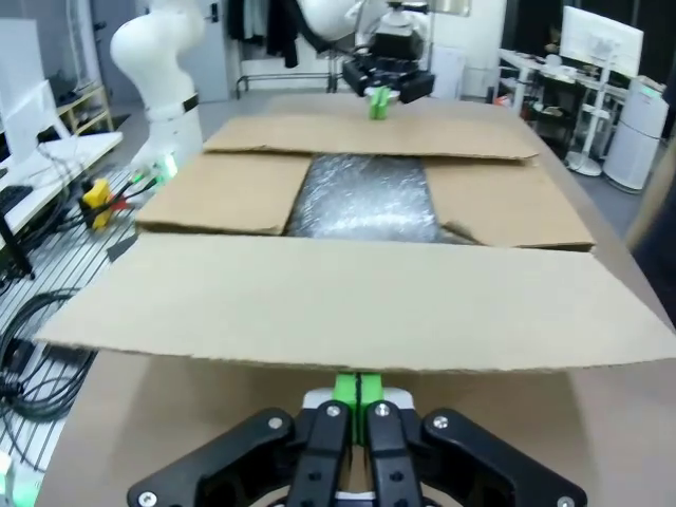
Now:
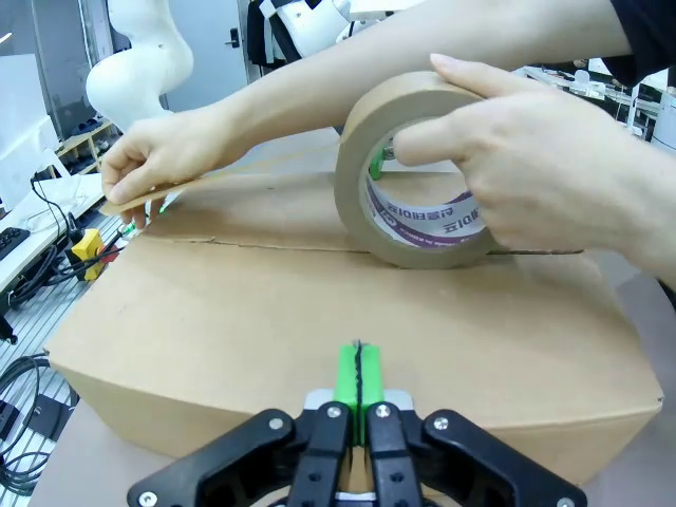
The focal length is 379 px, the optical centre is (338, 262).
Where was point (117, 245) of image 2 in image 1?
[125, 194]
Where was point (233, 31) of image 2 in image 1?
[214, 5]
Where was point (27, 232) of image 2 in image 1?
[30, 188]
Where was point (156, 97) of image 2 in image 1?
[174, 58]
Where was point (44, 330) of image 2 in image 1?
[56, 272]
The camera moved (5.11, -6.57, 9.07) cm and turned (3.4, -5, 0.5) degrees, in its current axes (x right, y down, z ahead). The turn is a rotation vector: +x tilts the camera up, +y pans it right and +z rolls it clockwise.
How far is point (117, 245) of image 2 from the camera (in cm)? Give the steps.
Same point in image 1: (125, 194)
Lens distortion: too large to triangulate
Depth by eye ≈ 68.3 cm
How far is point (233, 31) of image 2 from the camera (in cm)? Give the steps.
Same point in image 1: (214, 5)
Lens distortion: too large to triangulate
Depth by eye ≈ 309.7 cm
